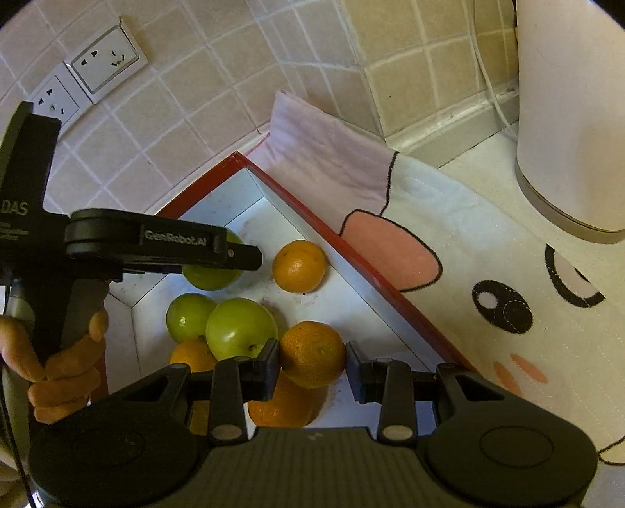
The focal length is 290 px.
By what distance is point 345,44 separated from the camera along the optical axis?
7.42 inches

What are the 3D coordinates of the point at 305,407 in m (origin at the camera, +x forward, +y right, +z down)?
(0.160, -0.004, 0.077)

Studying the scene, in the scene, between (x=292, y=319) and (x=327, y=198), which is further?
(x=327, y=198)

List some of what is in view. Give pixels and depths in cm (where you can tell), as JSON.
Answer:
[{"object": "cartoon-face cloth", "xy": [488, 274], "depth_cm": 17.7}, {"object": "orange", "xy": [313, 352], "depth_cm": 12.6}, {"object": "pale kettle", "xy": [570, 117]}]

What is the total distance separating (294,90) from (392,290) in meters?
0.352

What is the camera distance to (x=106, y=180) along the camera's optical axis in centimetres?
31.5

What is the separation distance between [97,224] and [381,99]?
241mm

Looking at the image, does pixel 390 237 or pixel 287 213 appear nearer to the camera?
pixel 390 237

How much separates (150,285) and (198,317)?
0.488 ft

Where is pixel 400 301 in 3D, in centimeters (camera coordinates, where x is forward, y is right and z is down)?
(13.1, 4.0, 1.1)

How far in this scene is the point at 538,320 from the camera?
0.146 metres

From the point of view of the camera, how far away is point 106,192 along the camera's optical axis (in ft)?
1.065

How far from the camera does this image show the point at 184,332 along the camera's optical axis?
0.206m

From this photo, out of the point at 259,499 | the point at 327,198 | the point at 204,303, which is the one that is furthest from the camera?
the point at 327,198

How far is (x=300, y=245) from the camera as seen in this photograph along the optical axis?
21.6cm

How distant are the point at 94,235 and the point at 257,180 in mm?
202

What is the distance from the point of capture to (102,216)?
102 millimetres

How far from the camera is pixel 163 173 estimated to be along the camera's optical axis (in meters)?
0.354
